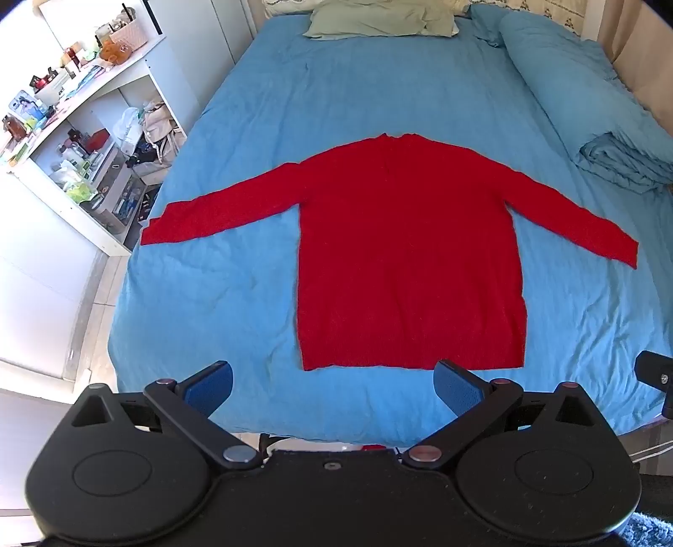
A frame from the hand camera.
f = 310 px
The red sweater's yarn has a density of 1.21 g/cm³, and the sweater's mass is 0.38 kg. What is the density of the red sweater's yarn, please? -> The yarn's density is 1.21 g/cm³.
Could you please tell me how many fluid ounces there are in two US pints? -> There are 32 US fluid ounces in two US pints.
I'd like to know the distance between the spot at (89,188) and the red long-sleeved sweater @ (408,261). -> 1.185 m
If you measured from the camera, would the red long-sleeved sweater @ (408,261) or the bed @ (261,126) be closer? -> The red long-sleeved sweater
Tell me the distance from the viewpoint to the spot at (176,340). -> 0.552 m
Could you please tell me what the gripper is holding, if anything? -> The gripper isn't holding anything; its jaws are open and empty.
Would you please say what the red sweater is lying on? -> On the blue bed sheet.
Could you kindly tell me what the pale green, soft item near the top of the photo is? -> It is a pillow.
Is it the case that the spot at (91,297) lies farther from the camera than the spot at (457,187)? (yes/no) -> Yes
